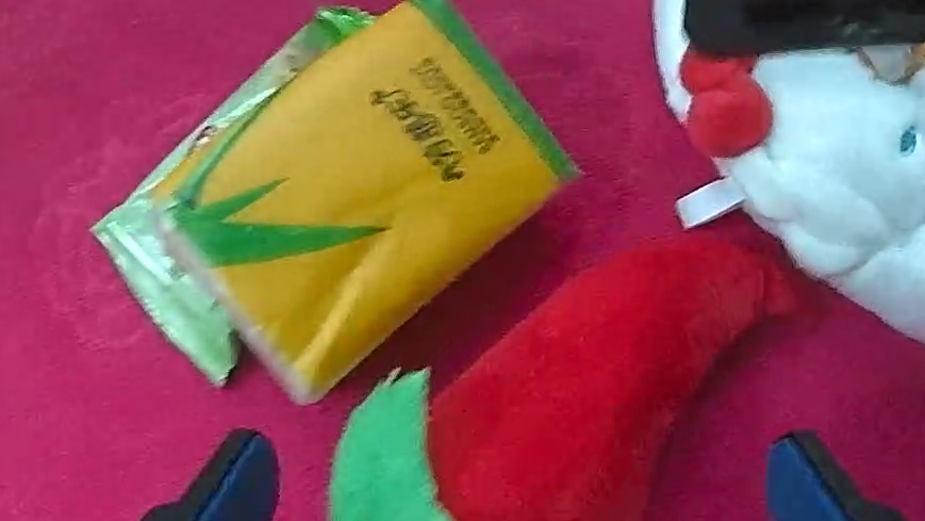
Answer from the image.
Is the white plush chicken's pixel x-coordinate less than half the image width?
no
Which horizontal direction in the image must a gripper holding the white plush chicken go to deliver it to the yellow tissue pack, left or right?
left
